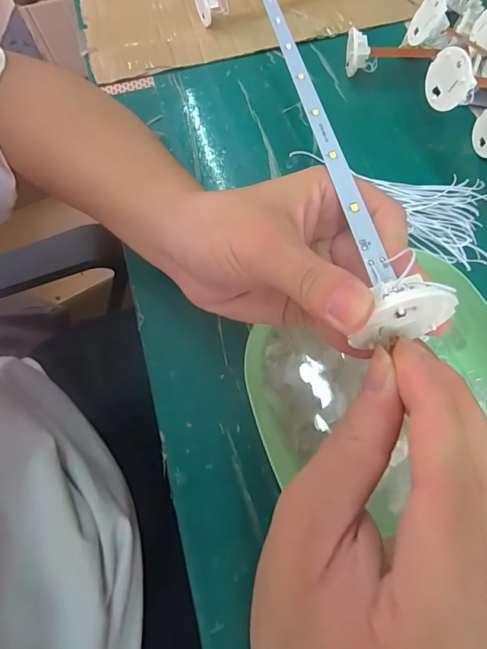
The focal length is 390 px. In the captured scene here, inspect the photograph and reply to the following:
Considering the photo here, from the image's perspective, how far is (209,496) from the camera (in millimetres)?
237

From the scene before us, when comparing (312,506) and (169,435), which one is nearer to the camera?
(312,506)

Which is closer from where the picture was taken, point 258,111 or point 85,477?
point 258,111

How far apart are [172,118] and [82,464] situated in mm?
304

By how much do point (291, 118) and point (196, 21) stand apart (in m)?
0.155

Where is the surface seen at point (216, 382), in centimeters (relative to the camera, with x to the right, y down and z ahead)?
(-1.2, 2.9, 25.0)

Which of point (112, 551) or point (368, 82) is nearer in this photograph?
point (368, 82)

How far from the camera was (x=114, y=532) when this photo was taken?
377 millimetres

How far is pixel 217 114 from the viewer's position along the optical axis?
30.8 centimetres

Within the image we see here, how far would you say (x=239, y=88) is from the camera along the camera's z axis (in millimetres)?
308

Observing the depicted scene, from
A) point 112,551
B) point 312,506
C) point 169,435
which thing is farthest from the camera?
point 112,551

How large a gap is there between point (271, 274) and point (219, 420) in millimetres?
124

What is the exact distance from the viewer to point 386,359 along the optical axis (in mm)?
125

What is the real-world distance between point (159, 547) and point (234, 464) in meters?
0.218

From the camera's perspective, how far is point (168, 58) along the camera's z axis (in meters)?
0.326

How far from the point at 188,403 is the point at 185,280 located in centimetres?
8.4

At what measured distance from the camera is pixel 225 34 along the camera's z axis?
332mm

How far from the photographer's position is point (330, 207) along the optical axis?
6.49 inches

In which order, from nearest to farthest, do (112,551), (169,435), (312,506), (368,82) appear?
1. (312,506)
2. (169,435)
3. (368,82)
4. (112,551)

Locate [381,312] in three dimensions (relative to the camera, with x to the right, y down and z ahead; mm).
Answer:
(43, -5, 117)

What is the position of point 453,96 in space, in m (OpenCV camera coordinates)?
(0.134, -0.144, 0.205)

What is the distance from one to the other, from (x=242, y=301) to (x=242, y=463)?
9.4 centimetres

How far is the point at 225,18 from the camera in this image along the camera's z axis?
335 millimetres
